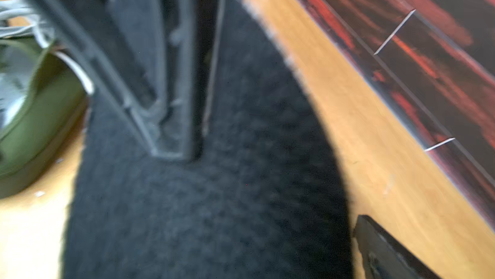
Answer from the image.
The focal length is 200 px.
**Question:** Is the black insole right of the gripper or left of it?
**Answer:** left

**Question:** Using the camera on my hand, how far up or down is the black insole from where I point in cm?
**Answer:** up 3.5

